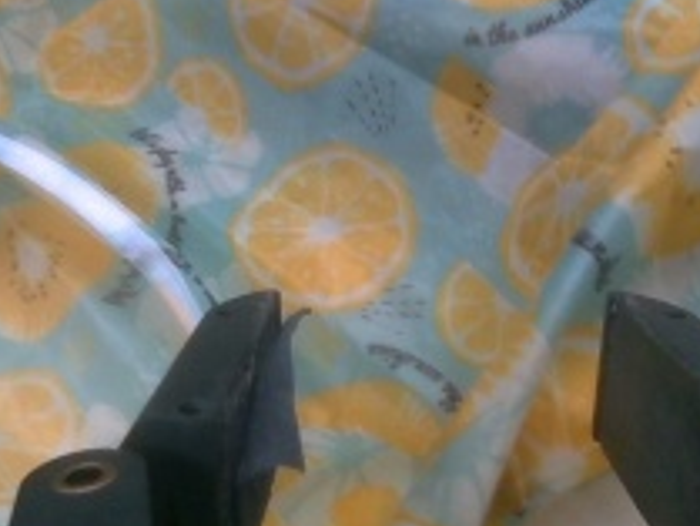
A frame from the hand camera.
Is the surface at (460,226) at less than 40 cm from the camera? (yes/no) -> yes
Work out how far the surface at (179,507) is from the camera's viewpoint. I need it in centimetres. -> 7.2 cm
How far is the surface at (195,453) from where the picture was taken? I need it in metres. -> 0.071 m
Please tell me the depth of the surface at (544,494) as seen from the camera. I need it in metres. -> 0.170 m
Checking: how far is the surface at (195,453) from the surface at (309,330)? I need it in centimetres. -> 12.0 cm
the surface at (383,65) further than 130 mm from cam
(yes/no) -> yes
